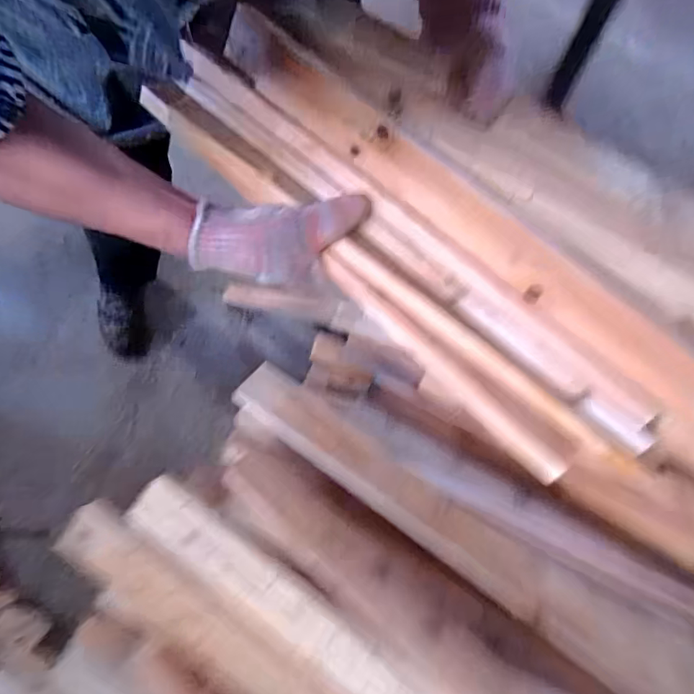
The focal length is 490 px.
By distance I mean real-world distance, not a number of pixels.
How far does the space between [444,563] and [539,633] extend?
0.303 ft

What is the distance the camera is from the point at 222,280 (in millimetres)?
1162

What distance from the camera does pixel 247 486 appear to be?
417 mm

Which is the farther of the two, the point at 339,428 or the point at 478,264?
the point at 339,428

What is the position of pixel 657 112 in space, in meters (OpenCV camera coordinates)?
(0.849, -0.642, 1.356)

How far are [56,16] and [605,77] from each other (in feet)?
4.703

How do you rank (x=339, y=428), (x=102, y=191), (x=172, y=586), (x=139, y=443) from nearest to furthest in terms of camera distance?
(x=102, y=191)
(x=172, y=586)
(x=339, y=428)
(x=139, y=443)

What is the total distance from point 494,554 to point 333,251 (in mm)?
305

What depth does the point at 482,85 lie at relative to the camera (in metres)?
0.392

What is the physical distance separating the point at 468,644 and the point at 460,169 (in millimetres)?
370

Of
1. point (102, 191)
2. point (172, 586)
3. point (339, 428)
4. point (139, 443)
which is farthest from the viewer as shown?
point (139, 443)

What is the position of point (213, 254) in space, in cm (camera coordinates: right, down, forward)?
(-10.7, -7.4, 39.3)

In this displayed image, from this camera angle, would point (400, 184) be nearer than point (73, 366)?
Yes

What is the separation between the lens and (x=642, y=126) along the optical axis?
137.2cm

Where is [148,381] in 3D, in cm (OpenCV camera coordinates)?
(-45.3, 7.9, 111.8)

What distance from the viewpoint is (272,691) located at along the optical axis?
0.366 meters

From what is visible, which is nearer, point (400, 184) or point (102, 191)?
point (102, 191)

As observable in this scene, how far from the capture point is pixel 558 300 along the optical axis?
1.203 ft

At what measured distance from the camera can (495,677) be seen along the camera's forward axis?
0.362 meters

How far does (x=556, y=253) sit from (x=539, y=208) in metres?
0.039

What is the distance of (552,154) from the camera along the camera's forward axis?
0.403 metres

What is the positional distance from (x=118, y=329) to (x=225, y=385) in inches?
10.56

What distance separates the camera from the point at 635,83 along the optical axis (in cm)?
137.0
